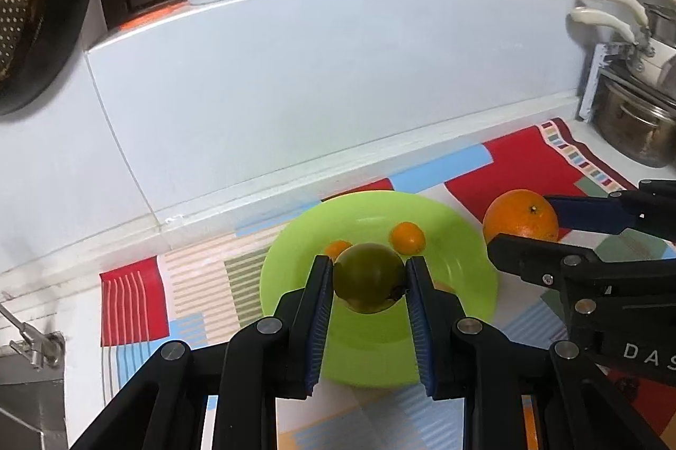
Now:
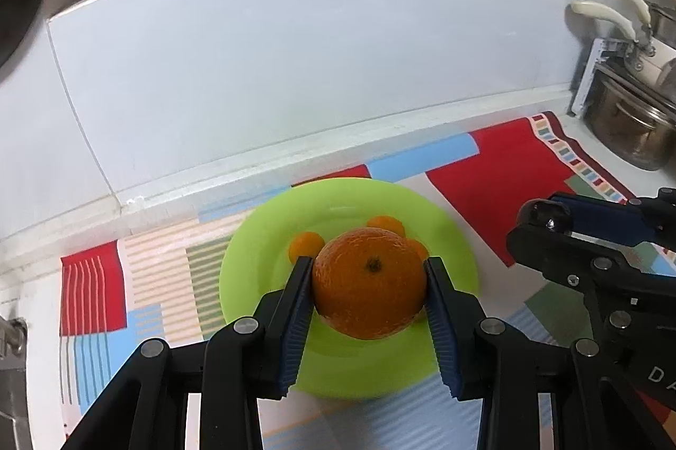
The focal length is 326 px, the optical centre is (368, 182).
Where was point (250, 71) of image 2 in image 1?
[280, 97]
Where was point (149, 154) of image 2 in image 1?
[187, 175]
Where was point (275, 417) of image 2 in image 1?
[315, 410]
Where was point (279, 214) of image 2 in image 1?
[312, 226]
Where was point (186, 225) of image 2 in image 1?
[223, 240]
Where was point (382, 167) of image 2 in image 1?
[403, 180]
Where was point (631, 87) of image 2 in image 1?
[634, 88]
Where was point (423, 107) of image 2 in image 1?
[438, 122]
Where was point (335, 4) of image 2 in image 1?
[354, 32]
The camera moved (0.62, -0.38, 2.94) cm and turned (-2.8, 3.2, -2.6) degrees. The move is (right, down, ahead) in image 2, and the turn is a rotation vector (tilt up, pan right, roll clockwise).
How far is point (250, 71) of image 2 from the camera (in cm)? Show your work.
In image 1: (280, 97)
Lens distortion: too large to triangulate
Depth ≈ 25.9 cm
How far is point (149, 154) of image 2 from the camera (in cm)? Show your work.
In image 1: (187, 175)
Lens distortion: too large to triangulate
Depth ≈ 25.4 cm
